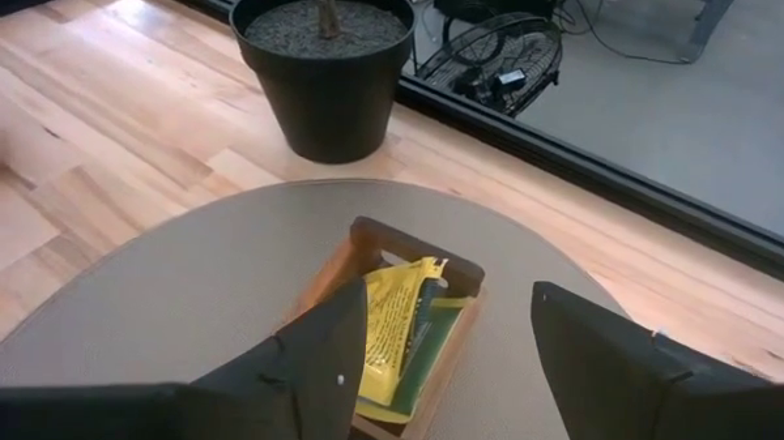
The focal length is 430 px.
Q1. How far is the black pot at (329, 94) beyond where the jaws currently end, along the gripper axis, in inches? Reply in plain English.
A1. For the fingertips to be even with the black pot, the arm must advance 7.1 inches.

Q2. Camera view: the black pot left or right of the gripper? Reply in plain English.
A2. With respect to the fingers, the black pot is located on the left.

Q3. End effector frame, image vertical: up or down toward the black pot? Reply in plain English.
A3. To point straight at the black pot, the robot's hand shifts in its camera picture up.

